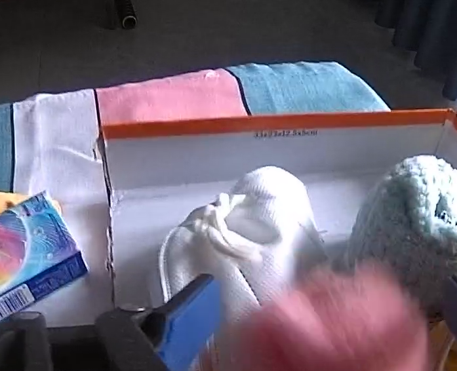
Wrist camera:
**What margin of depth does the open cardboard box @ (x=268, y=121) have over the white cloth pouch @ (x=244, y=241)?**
0.061 m.

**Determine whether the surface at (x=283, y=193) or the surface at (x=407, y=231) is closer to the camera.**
The surface at (x=407, y=231).

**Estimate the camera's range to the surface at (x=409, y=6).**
1.055 m.

